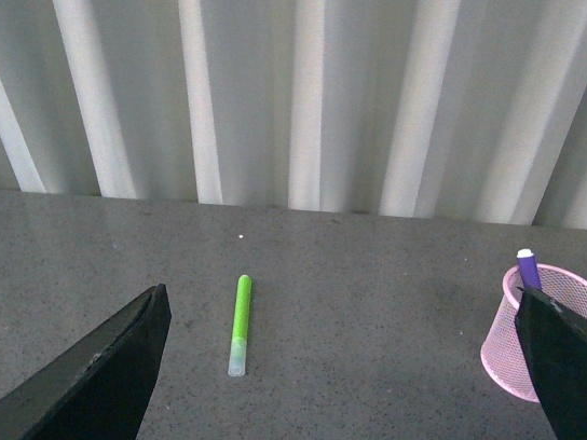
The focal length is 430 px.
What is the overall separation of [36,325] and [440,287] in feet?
1.522

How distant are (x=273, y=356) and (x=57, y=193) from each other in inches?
19.24

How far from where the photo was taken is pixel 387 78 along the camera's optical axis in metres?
0.586

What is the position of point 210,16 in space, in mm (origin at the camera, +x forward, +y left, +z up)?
(522, 101, 249)

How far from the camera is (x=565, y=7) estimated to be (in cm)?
49.9

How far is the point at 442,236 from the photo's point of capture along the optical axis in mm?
632

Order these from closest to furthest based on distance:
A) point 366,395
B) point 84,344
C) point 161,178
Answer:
point 84,344 → point 366,395 → point 161,178

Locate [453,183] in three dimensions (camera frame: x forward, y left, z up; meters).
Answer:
(0.672, -0.252, 0.057)

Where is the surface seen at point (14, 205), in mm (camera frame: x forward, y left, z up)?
(665, 430, 23)

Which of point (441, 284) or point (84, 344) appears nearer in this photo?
point (84, 344)

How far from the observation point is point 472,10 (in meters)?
0.504

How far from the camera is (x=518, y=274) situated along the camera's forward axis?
40.5 centimetres

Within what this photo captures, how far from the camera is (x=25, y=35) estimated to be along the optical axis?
22.82 inches

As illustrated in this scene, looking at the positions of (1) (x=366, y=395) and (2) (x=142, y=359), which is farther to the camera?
(1) (x=366, y=395)

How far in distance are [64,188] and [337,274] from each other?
480 millimetres

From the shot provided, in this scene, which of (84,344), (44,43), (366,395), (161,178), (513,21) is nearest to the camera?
(84,344)

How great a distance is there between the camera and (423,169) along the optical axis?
2.042ft

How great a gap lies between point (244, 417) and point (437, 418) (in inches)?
6.74

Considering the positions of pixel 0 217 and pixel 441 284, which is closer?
pixel 441 284

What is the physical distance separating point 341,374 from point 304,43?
397 millimetres

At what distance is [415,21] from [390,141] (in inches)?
6.63

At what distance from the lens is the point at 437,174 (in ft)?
2.090

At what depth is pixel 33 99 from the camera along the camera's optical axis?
0.620 metres
